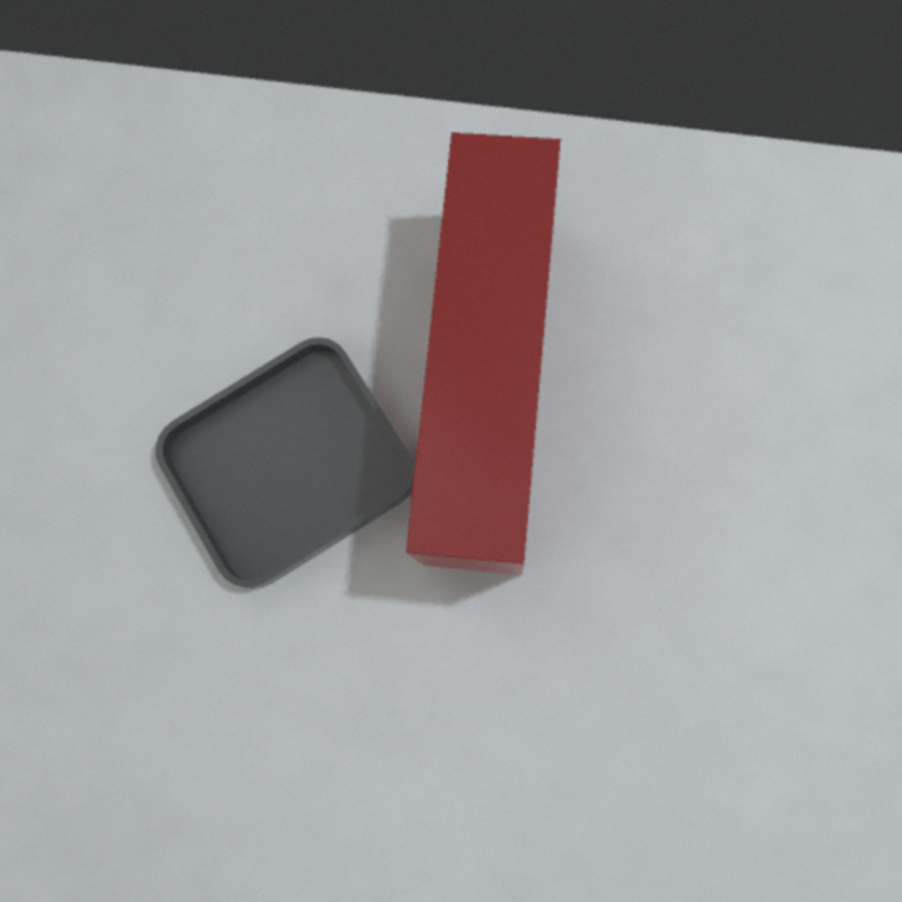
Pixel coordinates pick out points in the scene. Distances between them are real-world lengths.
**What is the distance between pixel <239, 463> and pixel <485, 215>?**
~23.8 cm

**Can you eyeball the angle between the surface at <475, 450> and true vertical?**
~90°

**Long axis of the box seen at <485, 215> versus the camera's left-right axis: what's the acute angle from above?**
~84°

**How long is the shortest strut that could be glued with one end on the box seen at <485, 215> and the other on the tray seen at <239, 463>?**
~1.1 cm

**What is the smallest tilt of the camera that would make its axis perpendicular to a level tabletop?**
~11°

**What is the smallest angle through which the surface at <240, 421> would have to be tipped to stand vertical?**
~90°

